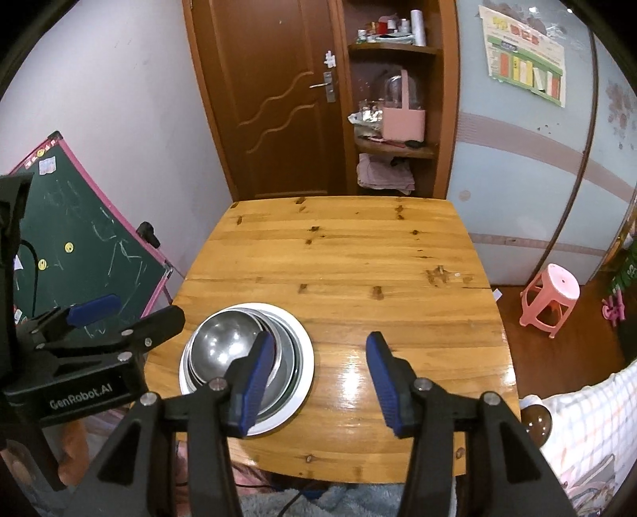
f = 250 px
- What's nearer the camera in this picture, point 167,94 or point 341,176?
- point 167,94
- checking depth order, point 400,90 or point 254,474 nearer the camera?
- point 254,474
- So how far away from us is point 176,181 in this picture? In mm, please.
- 1080 millimeters
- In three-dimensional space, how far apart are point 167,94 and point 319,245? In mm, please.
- 1240 millimeters
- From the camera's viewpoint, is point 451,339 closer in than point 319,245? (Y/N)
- Y
